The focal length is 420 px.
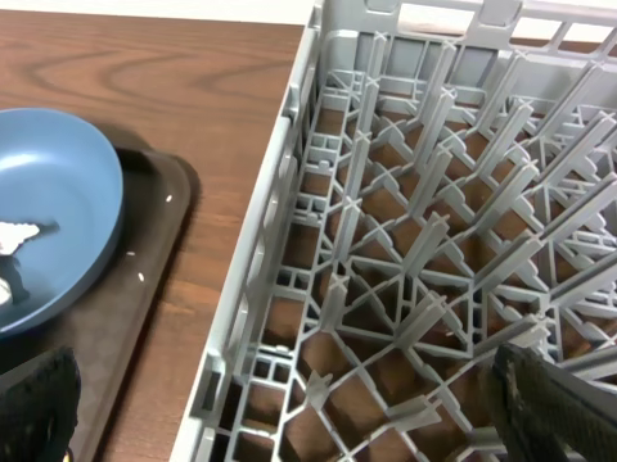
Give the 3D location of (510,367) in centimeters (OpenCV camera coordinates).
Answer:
(4.2, 2.9, 9.1)

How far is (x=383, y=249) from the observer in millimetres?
331

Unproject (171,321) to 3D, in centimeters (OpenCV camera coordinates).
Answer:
(-10.4, 6.8, 30.8)

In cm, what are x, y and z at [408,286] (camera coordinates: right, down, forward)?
(7.3, 4.2, 31.8)

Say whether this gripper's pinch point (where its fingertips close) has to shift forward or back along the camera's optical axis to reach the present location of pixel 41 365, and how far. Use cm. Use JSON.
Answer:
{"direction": "back", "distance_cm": 1.8}

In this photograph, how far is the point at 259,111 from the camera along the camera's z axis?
1.365 feet

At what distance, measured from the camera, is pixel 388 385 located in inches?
11.49

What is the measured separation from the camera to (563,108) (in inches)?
15.06

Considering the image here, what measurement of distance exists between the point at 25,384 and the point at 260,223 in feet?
0.573

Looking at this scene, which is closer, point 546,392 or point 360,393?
point 546,392

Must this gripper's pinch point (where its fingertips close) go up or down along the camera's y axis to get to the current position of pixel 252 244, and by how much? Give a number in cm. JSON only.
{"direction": "up", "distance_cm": 2.7}

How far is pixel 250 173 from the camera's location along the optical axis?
1.237 ft

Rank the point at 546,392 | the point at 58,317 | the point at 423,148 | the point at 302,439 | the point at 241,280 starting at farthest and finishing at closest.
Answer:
the point at 423,148, the point at 58,317, the point at 302,439, the point at 241,280, the point at 546,392

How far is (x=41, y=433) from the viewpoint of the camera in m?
0.078

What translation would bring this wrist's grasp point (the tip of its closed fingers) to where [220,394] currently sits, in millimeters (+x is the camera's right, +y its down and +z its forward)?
(-39, 52, 121)

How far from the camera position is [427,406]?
0.877ft

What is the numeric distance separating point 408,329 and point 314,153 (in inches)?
6.78

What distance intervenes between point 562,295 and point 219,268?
249mm

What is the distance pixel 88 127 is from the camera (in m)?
0.331

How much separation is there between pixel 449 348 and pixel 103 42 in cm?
47.3

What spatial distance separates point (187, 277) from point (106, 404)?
0.346 feet

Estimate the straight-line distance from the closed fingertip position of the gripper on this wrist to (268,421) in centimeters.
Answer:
20.3

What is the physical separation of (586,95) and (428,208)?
0.193 m

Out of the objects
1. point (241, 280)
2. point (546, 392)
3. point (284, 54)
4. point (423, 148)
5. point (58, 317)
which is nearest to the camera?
point (546, 392)

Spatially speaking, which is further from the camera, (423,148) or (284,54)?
(284,54)

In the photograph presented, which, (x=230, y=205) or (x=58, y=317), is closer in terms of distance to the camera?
(x=58, y=317)

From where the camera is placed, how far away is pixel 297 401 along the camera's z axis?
10.94 inches
